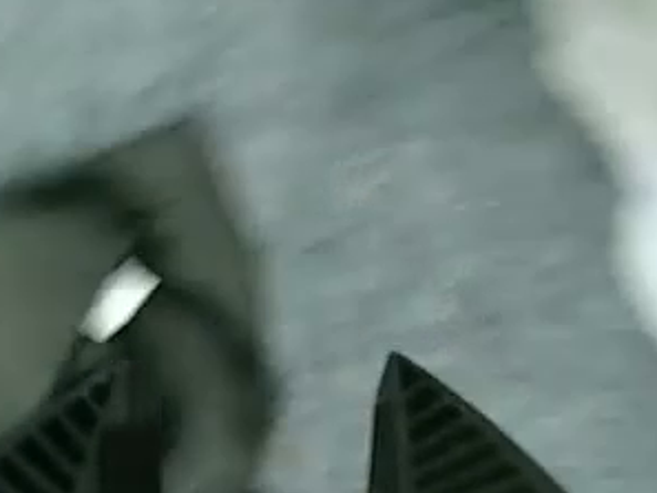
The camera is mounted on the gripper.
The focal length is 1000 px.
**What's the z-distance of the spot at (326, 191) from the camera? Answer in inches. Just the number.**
10.0

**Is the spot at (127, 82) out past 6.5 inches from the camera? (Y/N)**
Y

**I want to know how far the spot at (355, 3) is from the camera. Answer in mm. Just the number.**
250

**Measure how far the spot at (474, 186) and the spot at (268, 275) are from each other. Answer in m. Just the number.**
0.056

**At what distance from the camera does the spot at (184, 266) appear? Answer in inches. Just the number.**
9.9

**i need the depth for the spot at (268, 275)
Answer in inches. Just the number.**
10.2

